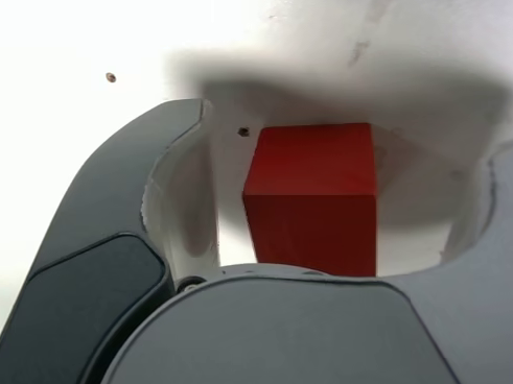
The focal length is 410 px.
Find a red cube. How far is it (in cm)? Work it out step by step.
Position in the image: (313, 198)
Opposite edges: (243, 199), (375, 199)
Size in pixels = 375 - 243 = 132 px
Real size: about 3.7 cm
Distance from the camera = focal length * real size / size in pixels = 410 * 3.7 / 132 = 11.5 cm
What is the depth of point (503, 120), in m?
0.13
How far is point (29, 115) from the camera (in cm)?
19.0
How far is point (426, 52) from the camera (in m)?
0.13
